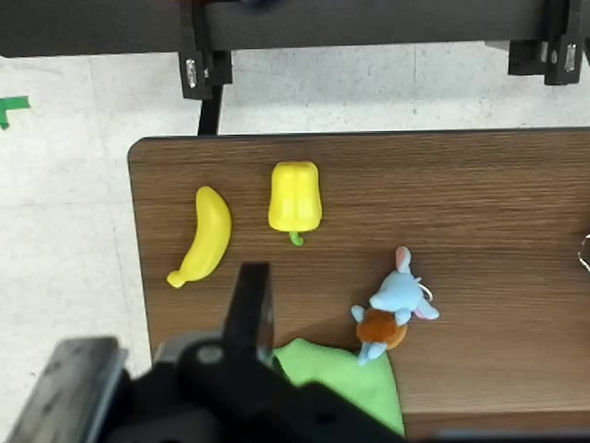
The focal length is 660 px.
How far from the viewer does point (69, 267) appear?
55.72 inches

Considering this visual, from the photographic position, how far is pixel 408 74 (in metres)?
1.180

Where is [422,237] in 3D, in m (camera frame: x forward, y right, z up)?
(0.593, 0.115, -0.015)

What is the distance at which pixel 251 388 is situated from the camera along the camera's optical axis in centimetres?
10.8

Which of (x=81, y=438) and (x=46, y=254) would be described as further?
(x=46, y=254)

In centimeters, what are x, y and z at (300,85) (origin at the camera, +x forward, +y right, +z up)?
(120.3, 1.2, 24.7)

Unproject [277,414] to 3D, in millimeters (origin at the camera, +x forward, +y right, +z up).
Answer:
(96, -2, -27)

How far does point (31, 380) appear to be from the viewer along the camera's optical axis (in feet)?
5.012

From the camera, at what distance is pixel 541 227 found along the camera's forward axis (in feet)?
1.910

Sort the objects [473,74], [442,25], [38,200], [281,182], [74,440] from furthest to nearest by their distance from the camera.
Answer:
[38,200] > [473,74] > [281,182] > [442,25] > [74,440]

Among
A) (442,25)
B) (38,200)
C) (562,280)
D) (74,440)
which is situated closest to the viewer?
(74,440)

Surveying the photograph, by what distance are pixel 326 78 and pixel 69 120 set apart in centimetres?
49.7

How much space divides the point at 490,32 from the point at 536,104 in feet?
2.510

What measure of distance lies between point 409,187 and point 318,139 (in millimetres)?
89

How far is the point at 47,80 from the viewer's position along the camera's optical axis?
126.8cm

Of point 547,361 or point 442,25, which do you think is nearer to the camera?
point 442,25

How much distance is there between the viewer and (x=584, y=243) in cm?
58.5

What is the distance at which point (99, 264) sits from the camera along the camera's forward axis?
1.406 m

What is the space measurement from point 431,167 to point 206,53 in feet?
0.699

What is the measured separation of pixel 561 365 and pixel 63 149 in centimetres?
101.9

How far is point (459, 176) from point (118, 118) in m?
0.868

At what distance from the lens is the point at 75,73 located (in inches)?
49.48
